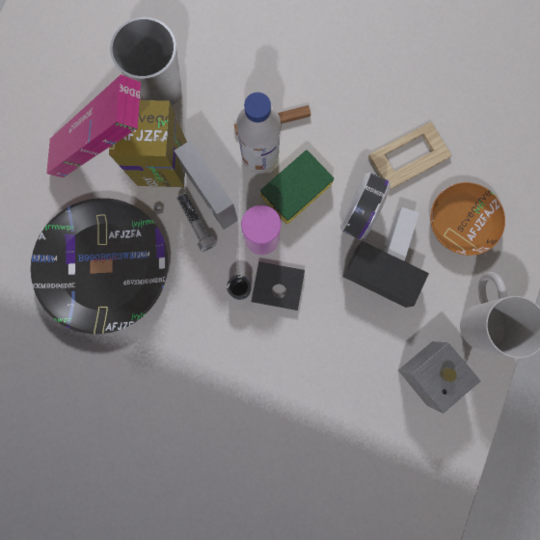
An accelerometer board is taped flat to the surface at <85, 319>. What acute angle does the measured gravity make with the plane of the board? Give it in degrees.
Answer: 61 degrees
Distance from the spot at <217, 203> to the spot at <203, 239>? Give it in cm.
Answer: 8 centimeters
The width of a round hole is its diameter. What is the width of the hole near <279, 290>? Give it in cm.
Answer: 2 centimeters
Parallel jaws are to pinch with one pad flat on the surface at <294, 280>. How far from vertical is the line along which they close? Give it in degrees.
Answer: 0 degrees
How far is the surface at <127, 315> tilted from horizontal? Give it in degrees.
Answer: 30 degrees
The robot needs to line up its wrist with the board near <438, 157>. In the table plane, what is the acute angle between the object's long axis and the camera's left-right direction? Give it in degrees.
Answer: 29 degrees
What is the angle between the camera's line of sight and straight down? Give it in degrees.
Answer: 7 degrees
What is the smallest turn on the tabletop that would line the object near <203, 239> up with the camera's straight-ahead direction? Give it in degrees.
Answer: 29 degrees
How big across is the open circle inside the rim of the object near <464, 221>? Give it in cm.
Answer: 10 centimeters
